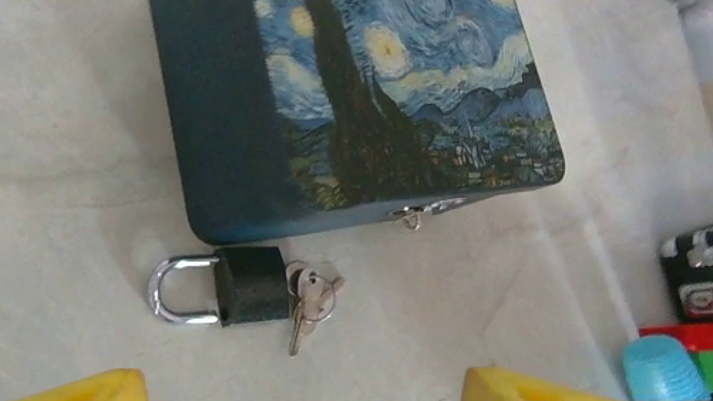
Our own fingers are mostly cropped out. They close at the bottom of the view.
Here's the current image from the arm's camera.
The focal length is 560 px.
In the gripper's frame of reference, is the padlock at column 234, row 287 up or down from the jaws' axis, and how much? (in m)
It's 0.060 m down.
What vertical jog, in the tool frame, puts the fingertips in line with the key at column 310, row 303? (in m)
Shift 0.084 m down.
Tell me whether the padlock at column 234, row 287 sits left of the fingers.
yes
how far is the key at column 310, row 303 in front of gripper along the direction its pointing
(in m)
Approx. 0.135 m.
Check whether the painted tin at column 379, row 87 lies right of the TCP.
yes
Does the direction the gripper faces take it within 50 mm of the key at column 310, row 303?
no
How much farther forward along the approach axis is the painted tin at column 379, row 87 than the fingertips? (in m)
That'd be 0.137 m.
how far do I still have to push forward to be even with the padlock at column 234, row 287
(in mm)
Roughly 113 mm ahead of the tips.
